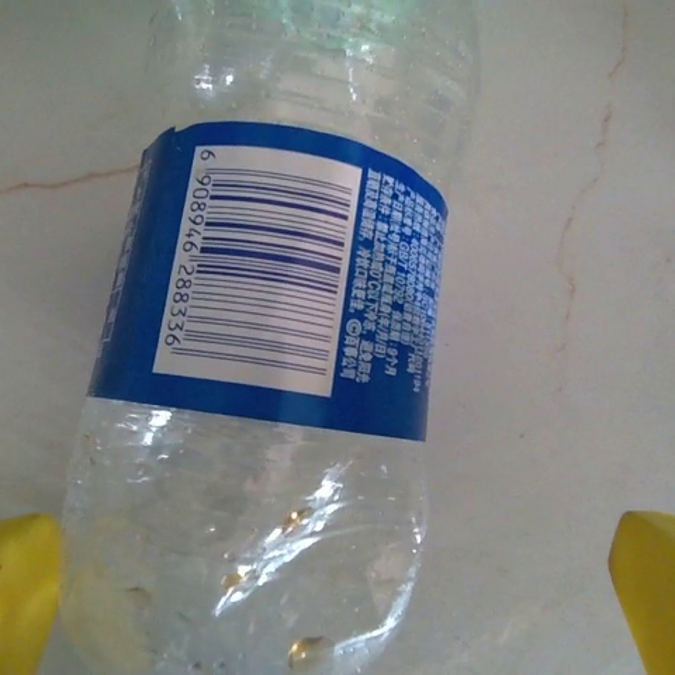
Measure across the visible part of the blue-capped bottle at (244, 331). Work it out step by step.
Real size ≈ 5.0 cm
Opposite edges: (108, 315), (432, 353)
Apparent size = √((432 − 108)² + (353 − 315)²) = 326 px
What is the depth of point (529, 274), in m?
0.160
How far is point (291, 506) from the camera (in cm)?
7.7
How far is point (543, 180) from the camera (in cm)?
16.8
